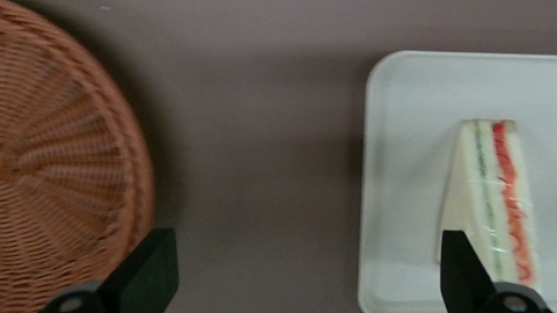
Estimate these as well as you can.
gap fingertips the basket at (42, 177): 13 inches.
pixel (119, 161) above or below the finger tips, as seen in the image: Above.
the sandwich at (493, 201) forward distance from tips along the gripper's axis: 7 inches.
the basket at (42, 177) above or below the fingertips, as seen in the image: Above.
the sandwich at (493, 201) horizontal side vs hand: Right.
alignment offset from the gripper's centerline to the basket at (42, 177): Left by 10 inches, then down by 2 inches.
